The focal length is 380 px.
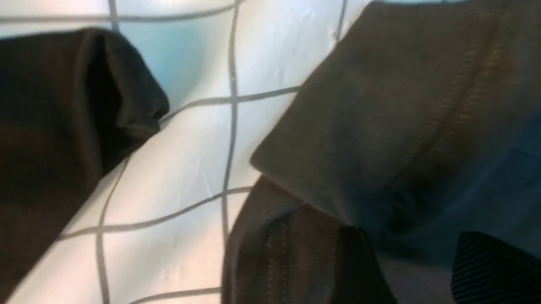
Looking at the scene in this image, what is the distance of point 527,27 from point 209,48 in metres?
0.098

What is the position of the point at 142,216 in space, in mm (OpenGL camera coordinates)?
(-43, -20, -126)

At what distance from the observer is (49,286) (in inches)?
4.91

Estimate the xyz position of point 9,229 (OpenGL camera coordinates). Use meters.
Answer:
(-0.086, -0.024, -0.125)

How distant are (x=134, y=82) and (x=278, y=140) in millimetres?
46

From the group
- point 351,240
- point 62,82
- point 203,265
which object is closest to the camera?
point 351,240

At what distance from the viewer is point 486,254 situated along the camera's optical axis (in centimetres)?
10.0

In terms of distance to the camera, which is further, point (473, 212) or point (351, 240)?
point (473, 212)

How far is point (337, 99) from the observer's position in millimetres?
123

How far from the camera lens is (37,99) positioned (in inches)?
4.93

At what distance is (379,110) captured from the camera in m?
0.121

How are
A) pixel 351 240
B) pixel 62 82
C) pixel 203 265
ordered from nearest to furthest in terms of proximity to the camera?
pixel 351 240 < pixel 62 82 < pixel 203 265

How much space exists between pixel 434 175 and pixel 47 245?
5.09 inches

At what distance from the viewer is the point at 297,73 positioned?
0.139 meters

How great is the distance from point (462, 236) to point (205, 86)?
0.092m

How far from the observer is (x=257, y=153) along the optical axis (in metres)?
0.124

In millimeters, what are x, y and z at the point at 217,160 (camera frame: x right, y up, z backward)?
(-19, -1, -134)

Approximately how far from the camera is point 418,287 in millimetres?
153

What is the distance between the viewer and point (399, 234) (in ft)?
0.429

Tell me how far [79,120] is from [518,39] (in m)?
0.136

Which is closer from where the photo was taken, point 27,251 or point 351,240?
point 351,240

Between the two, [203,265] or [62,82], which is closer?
[62,82]

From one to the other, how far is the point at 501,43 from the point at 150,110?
0.348 feet
